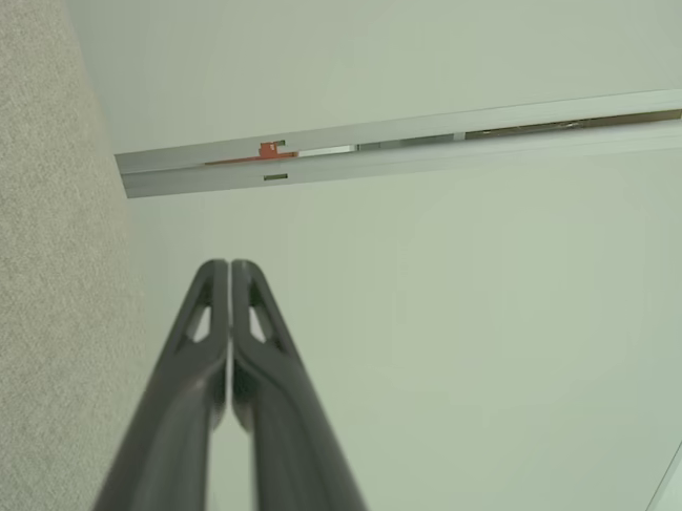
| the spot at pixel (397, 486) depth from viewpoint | 117.6 cm. |
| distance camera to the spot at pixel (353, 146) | 73.1 cm. |
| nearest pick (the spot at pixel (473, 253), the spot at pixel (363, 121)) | The spot at pixel (363, 121). |
